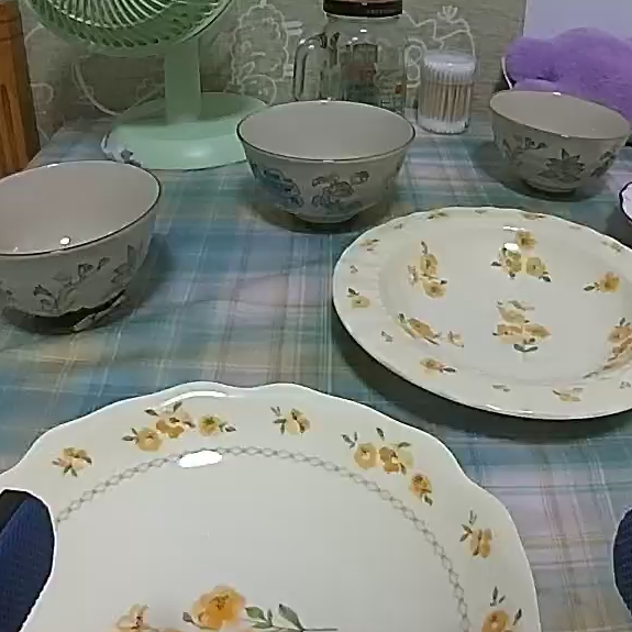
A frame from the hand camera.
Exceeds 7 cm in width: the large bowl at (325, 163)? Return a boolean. True
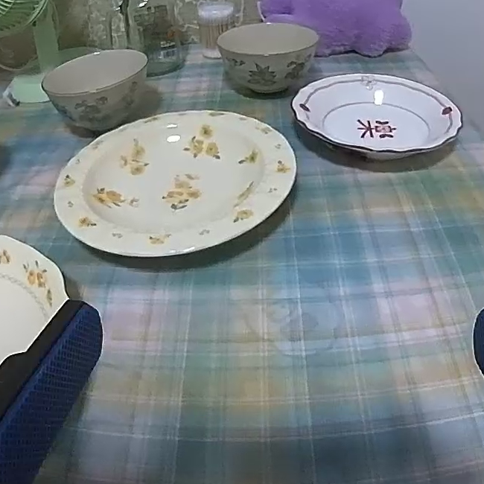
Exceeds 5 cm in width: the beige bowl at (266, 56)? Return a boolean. True
